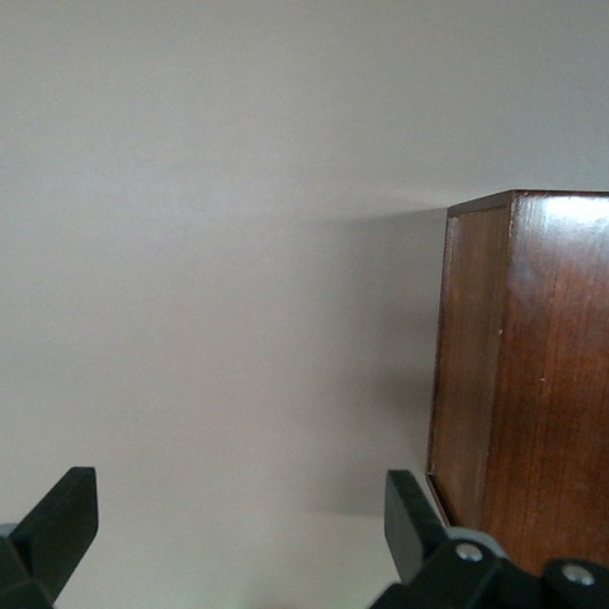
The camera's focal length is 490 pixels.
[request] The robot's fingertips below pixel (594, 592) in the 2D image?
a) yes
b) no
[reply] b
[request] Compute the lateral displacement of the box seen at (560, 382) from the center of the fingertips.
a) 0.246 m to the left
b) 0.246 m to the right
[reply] b
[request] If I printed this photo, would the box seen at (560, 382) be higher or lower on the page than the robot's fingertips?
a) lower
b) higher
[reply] b
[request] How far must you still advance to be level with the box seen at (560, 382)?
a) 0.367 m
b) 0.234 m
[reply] b
